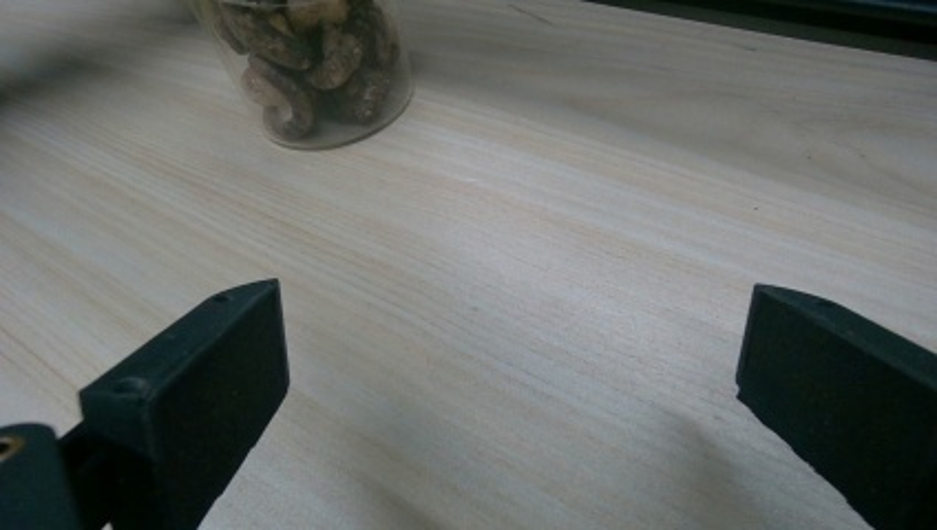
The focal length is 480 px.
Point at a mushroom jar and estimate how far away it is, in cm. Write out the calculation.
Position in the image: (314, 58)
Opposite edges: (230, 73), (409, 73)
Size in the image = 409 - 230 = 179 px
True size ≈ 6.3 cm
Distance = focal length × true size / size in the image = 480 × 6.3 / 179 = 16.9 cm
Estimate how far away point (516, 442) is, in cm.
10.9
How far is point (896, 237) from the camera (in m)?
0.131
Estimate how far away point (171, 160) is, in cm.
18.4
